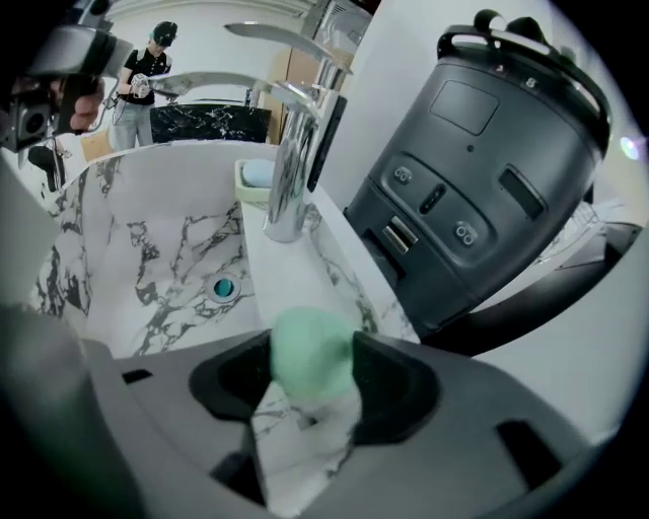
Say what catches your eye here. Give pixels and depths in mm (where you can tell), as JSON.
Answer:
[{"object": "dark appliance", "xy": [488, 171]}, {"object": "faucet", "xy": [288, 171], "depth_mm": 120}, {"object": "basin", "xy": [152, 253]}]

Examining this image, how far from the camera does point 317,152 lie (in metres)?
0.109

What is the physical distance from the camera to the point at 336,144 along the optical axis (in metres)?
0.511

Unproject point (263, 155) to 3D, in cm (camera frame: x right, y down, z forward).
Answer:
(-10.7, -20.1, 25.5)

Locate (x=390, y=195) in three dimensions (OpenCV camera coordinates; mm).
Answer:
(217, -190, 411)

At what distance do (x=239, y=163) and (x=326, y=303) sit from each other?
10.85 inches

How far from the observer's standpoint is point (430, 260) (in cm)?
34.4

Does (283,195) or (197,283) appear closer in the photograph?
(283,195)

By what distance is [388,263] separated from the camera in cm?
47.0

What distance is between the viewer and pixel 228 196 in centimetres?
30.1

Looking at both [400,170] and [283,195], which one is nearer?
[283,195]

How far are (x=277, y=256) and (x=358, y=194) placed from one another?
50.9cm

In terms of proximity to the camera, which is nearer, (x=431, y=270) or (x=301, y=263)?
(x=301, y=263)

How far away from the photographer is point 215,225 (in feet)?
1.009

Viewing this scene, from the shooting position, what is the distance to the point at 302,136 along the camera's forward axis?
0.097 metres

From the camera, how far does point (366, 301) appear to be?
0.125 meters

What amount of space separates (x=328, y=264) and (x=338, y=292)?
0.107 ft

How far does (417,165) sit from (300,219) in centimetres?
38.3
